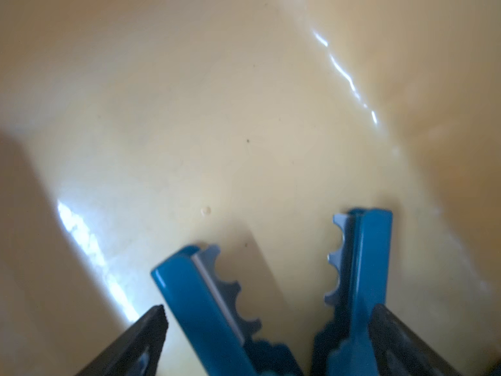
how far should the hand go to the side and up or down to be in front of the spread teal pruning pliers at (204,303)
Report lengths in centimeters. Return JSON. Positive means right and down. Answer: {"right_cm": -2.6, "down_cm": -1.3}
